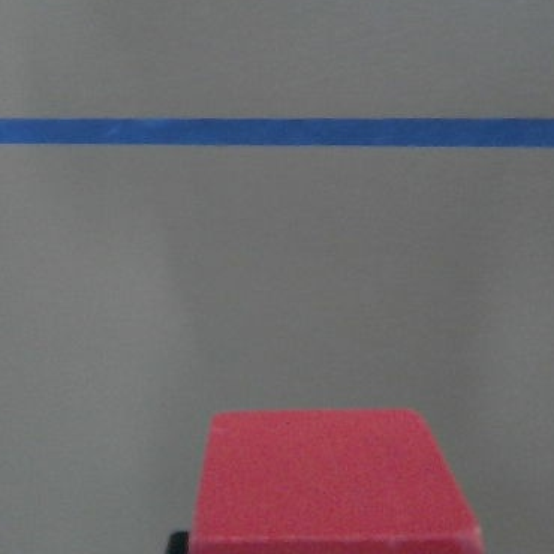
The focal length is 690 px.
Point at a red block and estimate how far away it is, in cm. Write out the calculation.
Position in the image: (321, 479)
Endpoints: (201, 482), (454, 482)
Span in pixels = 454 - 201 = 253 px
Real span ≈ 4.7 cm
Depth = focal length * real span / span in pixels = 690 * 4.7 / 253 = 12.8 cm
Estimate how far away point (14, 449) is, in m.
0.274
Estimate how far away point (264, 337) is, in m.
0.254
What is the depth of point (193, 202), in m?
0.258
